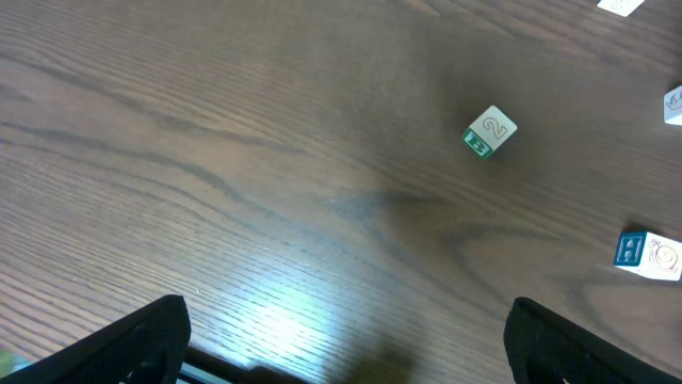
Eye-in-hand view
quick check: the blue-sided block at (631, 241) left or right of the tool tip right
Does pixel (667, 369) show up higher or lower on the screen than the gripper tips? lower
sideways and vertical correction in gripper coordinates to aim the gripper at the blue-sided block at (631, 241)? 24.2 cm right, then 9.1 cm down
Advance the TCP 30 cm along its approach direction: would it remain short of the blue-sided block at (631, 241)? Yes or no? no
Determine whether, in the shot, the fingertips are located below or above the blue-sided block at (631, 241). below
